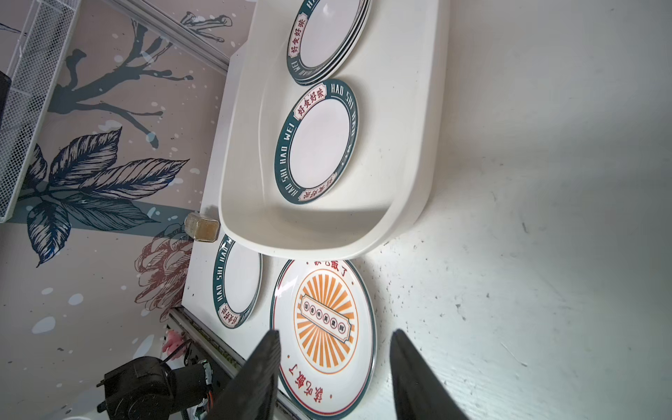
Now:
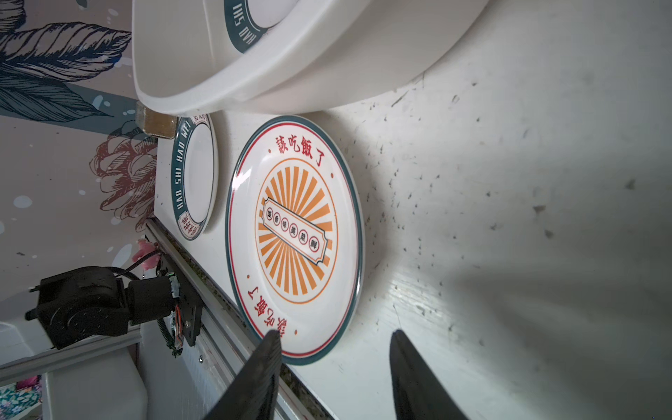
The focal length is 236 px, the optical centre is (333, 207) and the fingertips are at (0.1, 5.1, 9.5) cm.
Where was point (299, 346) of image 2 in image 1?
[332, 407]
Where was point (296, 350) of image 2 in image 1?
[330, 410]
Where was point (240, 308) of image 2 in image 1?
[284, 383]
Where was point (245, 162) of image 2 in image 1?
[288, 271]
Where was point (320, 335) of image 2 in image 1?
[348, 396]
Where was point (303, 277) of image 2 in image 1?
[334, 352]
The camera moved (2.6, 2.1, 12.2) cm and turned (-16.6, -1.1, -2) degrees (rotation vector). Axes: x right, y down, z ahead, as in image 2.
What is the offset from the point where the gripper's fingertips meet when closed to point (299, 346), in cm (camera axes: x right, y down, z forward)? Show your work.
Match in image 1: (332, 407)
Lens distortion: small, but non-square pixels can throw off triangulation
Estimated depth ≈ 17.4 cm
Right of the camera ≈ -2.5 cm
Down from the camera ≈ 9.6 cm
From the fingertips = (right, down, depth) - fingertips = (-2.5, 9.6, 17.4) - (0.1, 5.1, 9.5) = (-2.6, 4.5, 7.9) cm
Between the fingers? no
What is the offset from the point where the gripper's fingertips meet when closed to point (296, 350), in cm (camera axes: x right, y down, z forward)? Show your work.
Match in image 1: (330, 410)
Lens distortion: small, but non-square pixels can throw off triangulation
Estimated depth ≈ 17.4 cm
Right of the camera ≈ -2.7 cm
Down from the camera ≈ 9.9 cm
From the fingertips = (right, down, depth) - fingertips = (-2.7, 9.9, 17.4) - (0.1, 5.1, 9.5) = (-2.8, 4.8, 7.9) cm
Between the fingers? no
